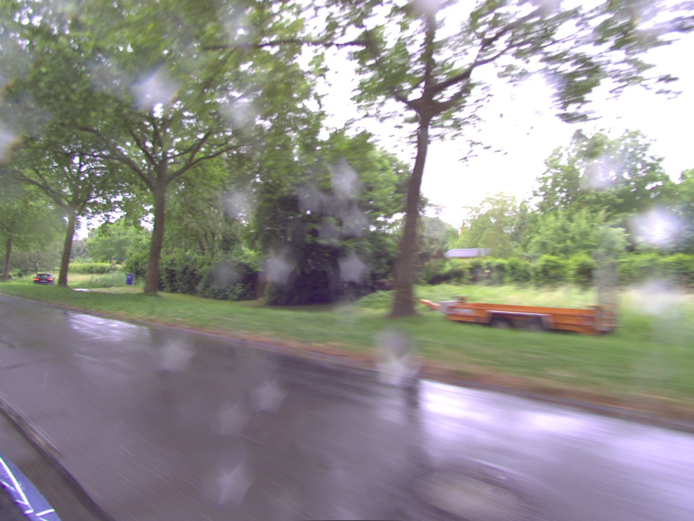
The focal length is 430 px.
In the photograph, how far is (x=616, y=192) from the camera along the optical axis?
45440mm

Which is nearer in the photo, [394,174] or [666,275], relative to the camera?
[666,275]

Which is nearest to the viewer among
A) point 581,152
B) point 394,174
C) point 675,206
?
point 581,152

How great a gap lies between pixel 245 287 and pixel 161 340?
448 inches

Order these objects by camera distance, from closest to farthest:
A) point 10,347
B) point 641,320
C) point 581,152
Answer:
point 10,347
point 581,152
point 641,320

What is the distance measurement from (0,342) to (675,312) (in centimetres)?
1688

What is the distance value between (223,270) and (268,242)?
8.97 m

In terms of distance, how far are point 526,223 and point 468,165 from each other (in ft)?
168

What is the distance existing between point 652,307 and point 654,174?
1511 inches

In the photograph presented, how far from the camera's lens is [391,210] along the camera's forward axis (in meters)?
23.4

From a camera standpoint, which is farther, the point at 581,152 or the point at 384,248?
the point at 384,248

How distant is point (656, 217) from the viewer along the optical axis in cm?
4759

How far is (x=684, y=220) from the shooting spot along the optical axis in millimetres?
54302

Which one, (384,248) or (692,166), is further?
(692,166)

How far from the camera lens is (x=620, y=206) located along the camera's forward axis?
46185mm

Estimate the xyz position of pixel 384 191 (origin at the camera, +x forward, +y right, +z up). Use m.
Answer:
(24.20, 2.07, 3.74)

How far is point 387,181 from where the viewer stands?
27653 millimetres

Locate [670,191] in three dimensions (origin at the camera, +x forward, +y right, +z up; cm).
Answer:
(4398, 3326, 689)

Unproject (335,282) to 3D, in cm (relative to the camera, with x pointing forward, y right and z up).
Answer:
(2473, -65, -121)

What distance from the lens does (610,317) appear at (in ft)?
40.2

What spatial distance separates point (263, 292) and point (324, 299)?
6.94 metres

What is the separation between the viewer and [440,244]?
26446 millimetres

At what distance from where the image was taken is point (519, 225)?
2322 inches
